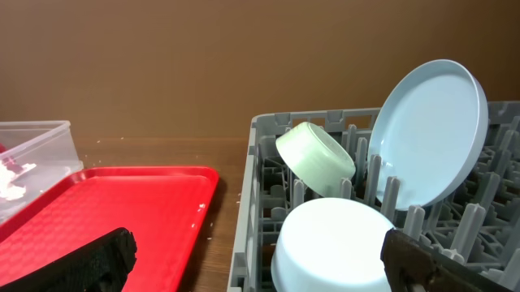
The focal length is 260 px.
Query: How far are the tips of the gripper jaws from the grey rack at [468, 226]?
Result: 25.9 centimeters
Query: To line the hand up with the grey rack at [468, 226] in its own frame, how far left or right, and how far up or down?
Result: 20.2 centimeters to the right, 10.4 centimeters down
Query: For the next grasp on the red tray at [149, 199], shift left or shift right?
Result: Left
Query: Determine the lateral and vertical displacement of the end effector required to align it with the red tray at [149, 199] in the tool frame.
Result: 18.1 centimeters to the left, 19.1 centimeters down
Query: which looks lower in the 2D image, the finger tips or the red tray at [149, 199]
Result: The finger tips
